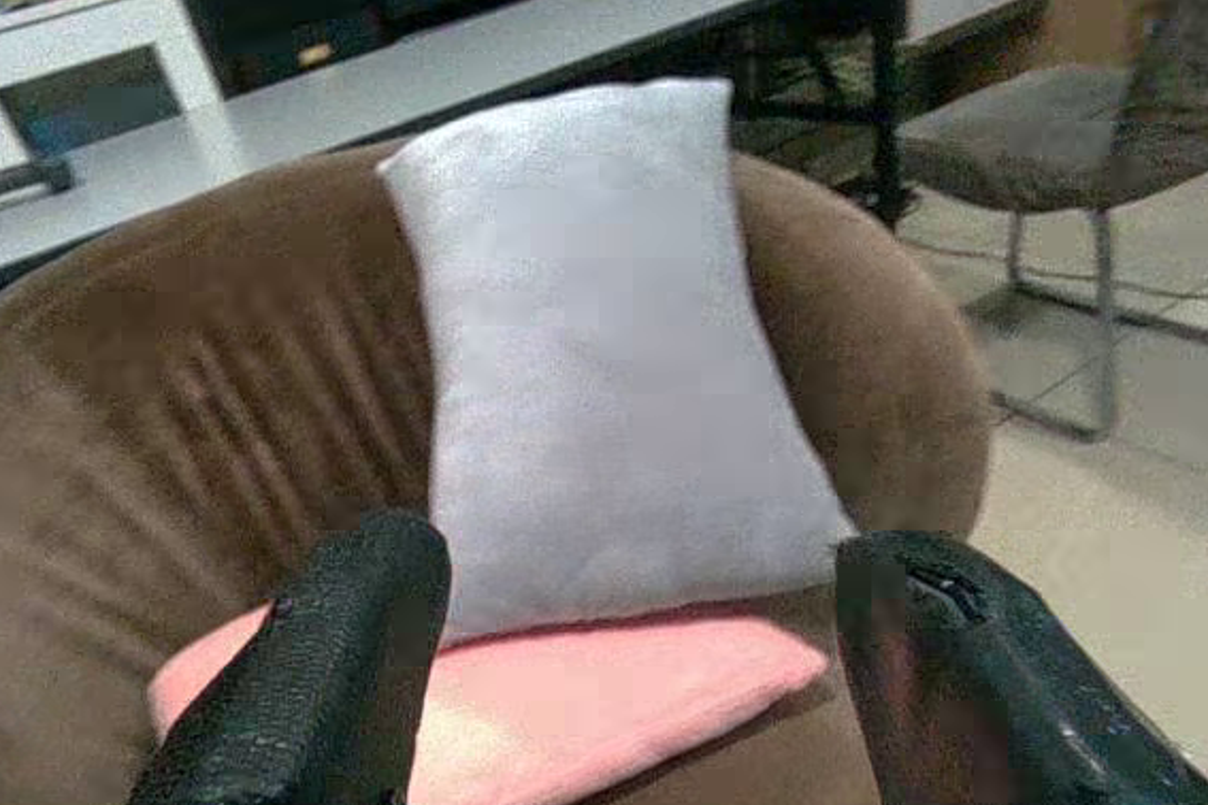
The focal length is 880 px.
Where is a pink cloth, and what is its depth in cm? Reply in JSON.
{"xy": [537, 720], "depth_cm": 51.6}
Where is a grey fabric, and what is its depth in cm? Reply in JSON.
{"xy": [1102, 156], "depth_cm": 115.8}
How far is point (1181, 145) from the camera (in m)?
1.115
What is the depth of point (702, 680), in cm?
53.9
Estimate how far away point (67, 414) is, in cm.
65.5
